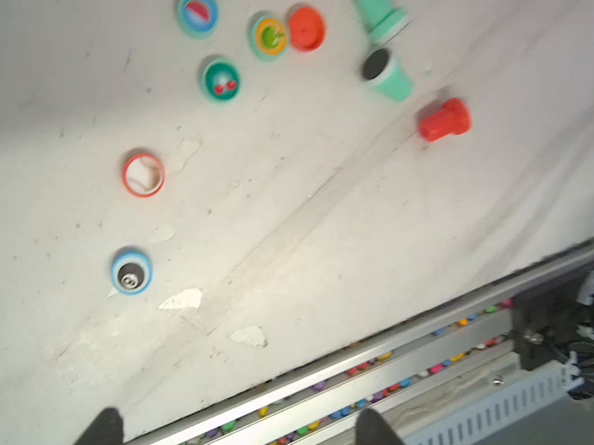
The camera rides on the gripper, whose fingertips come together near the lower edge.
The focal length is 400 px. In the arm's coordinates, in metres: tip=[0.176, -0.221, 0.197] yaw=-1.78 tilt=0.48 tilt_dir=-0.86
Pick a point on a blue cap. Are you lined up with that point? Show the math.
Blue cap: pixel (130, 270)
Where the gripper would land: (163, 263)
Error right in the image ~ -0.020 m
Error up in the image ~ -0.001 m
Image right, in the arm's axes = (cos(yaw), sin(yaw)) = (cos(-1.78), sin(-1.78)) = (-0.208, -0.978)
Image up, in the arm's axes = (-sin(yaw), cos(yaw)) = (0.978, -0.208)
Move = error right * image right + error up * image up = -0.020 * (-0.208, -0.978) + (-0.001) * (0.978, -0.208) = (0.003, 0.020) m
Goal = tip + move = (0.176, -0.221) + (0.003, 0.020) = (0.179, -0.201) m
Distance to move = sqrt(0.003**2 + 0.020**2) = 0.02022 m
Lined up (within 0.02 m)? 0.02022 >= 0.02, so no
